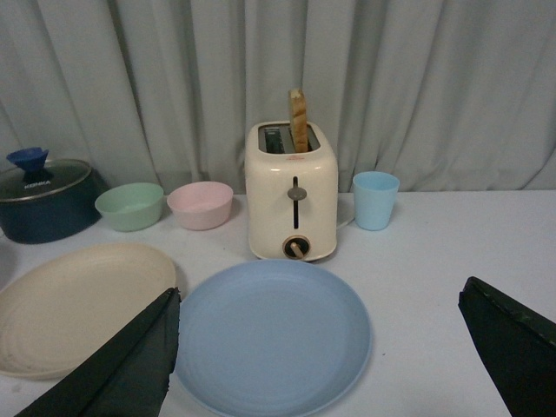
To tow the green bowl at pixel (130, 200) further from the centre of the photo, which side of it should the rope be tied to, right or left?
left

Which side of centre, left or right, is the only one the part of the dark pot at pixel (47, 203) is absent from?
right

